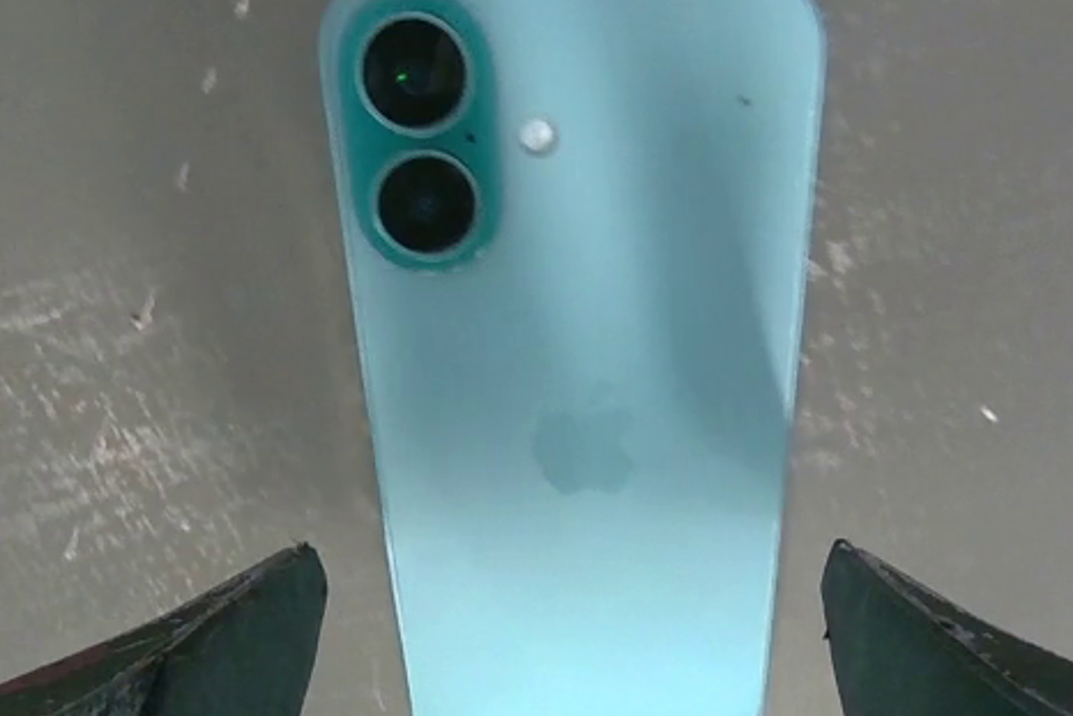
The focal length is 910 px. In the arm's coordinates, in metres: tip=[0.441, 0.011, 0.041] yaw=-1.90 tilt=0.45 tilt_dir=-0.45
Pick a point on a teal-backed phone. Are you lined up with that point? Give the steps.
Teal-backed phone: at (579, 378)
Spot straight below the gripper: (569, 518)
Error right in the picture ≈ 0.001 m
Error up in the picture ≈ 0.027 m
Picture right, in the arm's axes = (cos(yaw), sin(yaw)) = (cos(-1.90), sin(-1.90)) = (-0.323, -0.946)
Picture up, in the arm's axes = (-sin(yaw), cos(yaw)) = (0.946, -0.323)
Move = error right · picture right + error up · picture up = 0.001 · (-0.323, -0.946) + 0.027 · (0.946, -0.323) = (0.025, -0.010) m
Target = tip + move = (0.441, 0.011) + (0.025, -0.010) = (0.466, 0.001) m
Distance to move = √(0.025² + (-0.010)²) = 0.027 m
Lined up (within 0.02 m)? 0.027 ≥ 0.02, so no
